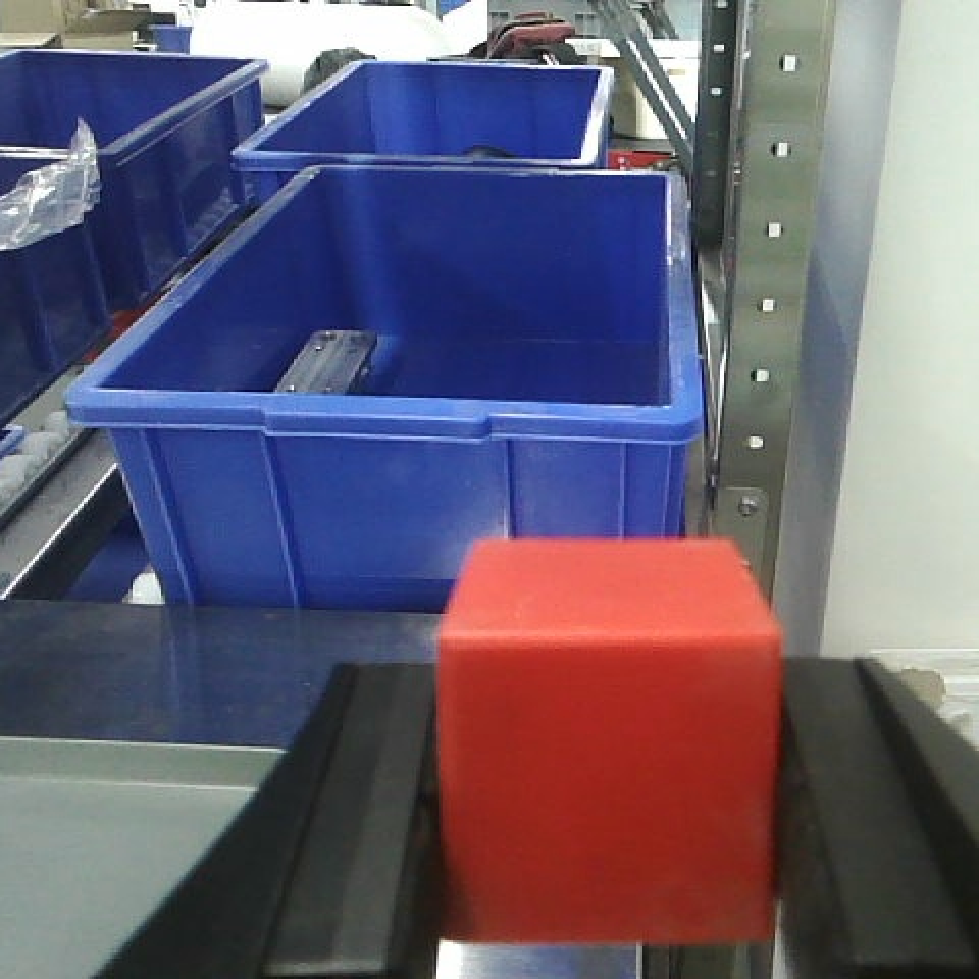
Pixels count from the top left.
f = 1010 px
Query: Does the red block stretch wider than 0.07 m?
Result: no
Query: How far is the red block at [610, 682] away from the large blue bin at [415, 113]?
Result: 1.304 m
